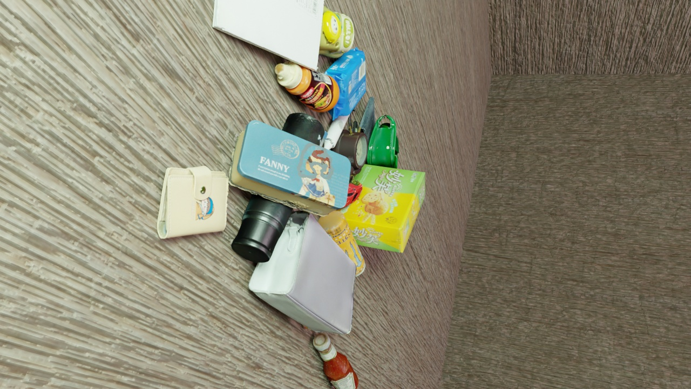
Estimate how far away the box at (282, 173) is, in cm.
70.6
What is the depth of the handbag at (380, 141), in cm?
120.0
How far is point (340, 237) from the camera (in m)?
0.98
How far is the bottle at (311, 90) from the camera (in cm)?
82.4
